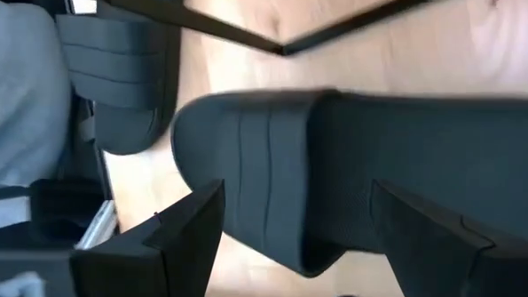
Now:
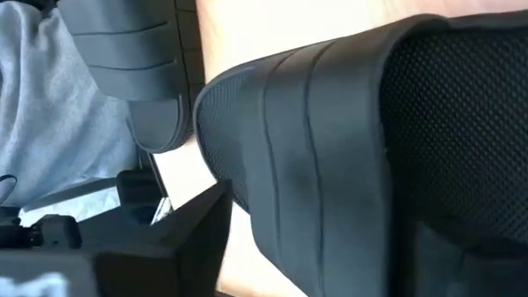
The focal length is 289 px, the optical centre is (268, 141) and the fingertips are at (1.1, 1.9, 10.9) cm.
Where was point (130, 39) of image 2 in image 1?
[126, 59]
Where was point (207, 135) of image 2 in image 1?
[181, 143]
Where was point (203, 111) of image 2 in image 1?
[181, 123]
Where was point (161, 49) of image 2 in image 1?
[150, 71]
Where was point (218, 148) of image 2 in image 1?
[189, 154]
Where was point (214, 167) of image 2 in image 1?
[184, 170]
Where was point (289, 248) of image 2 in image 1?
[245, 222]
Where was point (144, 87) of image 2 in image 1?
[128, 97]
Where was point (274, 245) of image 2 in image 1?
[234, 223]
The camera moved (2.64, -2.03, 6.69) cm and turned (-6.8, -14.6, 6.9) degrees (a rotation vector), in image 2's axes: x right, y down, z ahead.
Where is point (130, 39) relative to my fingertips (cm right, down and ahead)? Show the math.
Match in image 1: (126, 59)
Lens distortion: small
Without the rotation = (126, 59) rotated by (6.8, 14.6, -6.9) degrees = (195, 42)
Disparity in x = 195 − 130 = 65 px
Pixels from centre = 195 − 268 = -73 px
Depth = (focal length × move right − pixels from centre × move ahead) ÷ disparity = (289 × 2.64 − (-73) × 6.69) ÷ 65 = (762.96 − (-488.37)) ÷ 65 = 1251.33 ÷ 65 = 19.3 cm
Right of the camera = (x − centre x) × depth ÷ focal length = (130 − 268) × 19.3 ÷ 289 = -9.2 cm
Down from the camera = (y − centre y) × depth ÷ focal length = (39 − 141) × 19.3 ÷ 289 = -6.8 cm
Offset = (right, down, depth) − fingertips = (-9.2, -6.8, 19.3) − (1.1, 1.9, 10.9) = (-10.3, -8.7, 8.4) cm
Would the fingertips close on that exact spot? no
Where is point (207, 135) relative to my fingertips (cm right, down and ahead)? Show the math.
Match in image 1: (181, 143)
Lens distortion: small
Without the rotation = (181, 143) rotated by (6.8, 14.6, -6.9) degrees = (256, 115)
Disparity in x = 256 − 207 = 49 px
Pixels from centre = 256 − 268 = -12 px
Depth = (focal length × move right − pixels from centre × move ahead) ÷ disparity = (289 × 2.64 − (-12) × 6.69) ÷ 49 = (762.96 − (-80.28)) ÷ 49 = 843.24 ÷ 49 = 17.2 cm
Right of the camera = (x − centre x) × depth ÷ focal length = (207 − 268) × 17.2 ÷ 289 = -3.6 cm
Down from the camera = (y − centre y) × depth ÷ focal length = (135 − 141) × 17.2 ÷ 289 = -0.4 cm
Offset = (right, down, depth) − fingertips = (-3.6, -0.4, 17.2) − (1.1, 1.9, 10.9) = (-4.7, -2.3, 6.3) cm
Would the fingertips close on that exact spot? no
